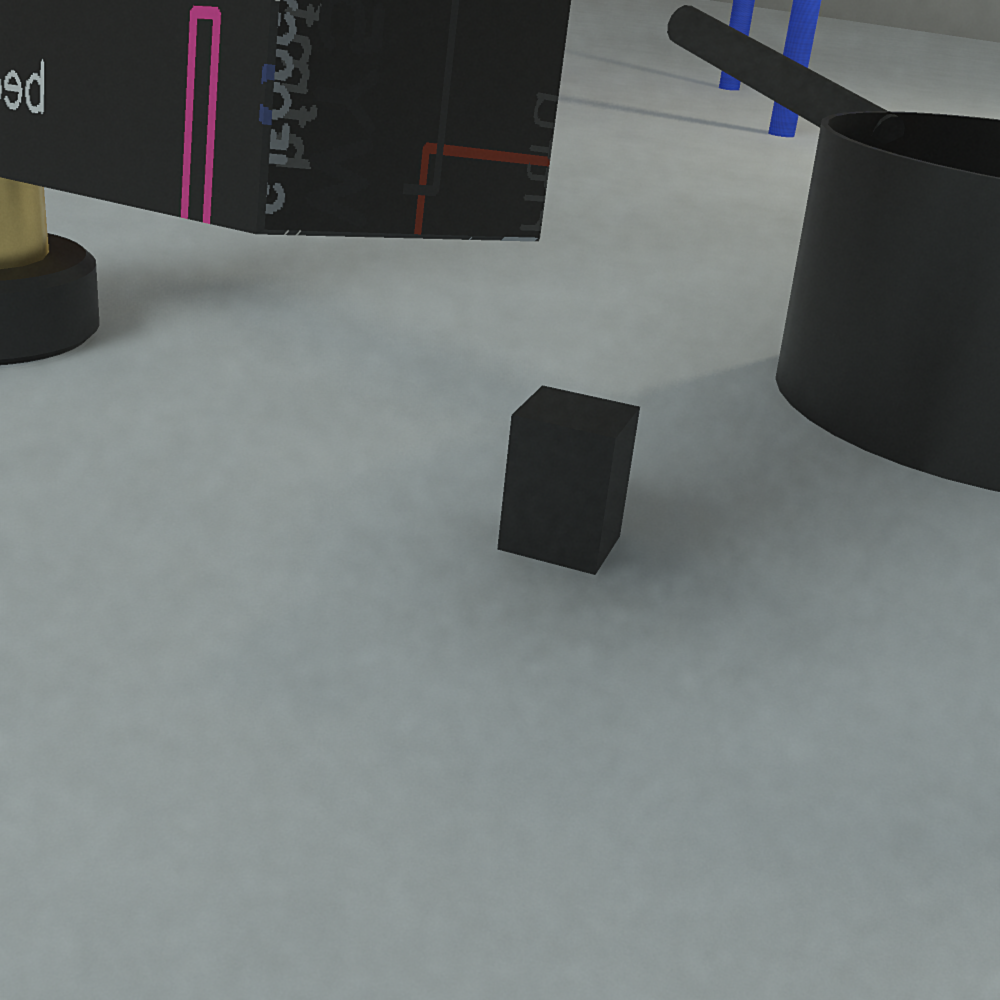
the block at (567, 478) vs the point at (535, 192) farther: The block at (567, 478)
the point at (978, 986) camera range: 9.3 inches
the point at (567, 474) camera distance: 14.2 inches
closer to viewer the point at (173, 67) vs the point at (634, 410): The point at (173, 67)
